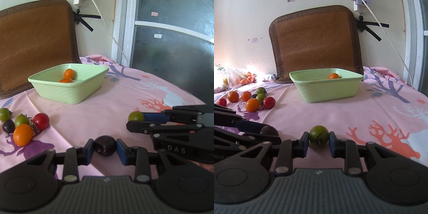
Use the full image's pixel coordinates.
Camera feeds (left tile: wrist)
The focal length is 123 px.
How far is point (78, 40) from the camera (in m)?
0.484
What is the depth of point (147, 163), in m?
0.074
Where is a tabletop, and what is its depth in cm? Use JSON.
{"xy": [120, 102], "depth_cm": 27.2}
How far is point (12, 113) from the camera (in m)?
0.212
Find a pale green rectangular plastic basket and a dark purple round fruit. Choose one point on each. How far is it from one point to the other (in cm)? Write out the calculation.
Pale green rectangular plastic basket: pixel (68, 92), depth ≈ 22.3 cm
Dark purple round fruit: pixel (105, 147), depth ≈ 13.1 cm
Offset across the image ≈ 10.5 cm
Depth offset = 22.3 − 13.1 = 9.2 cm
Distance = √(offset across the image² + depth offset²) = √(10.5² + 9.2²) = 14.0 cm
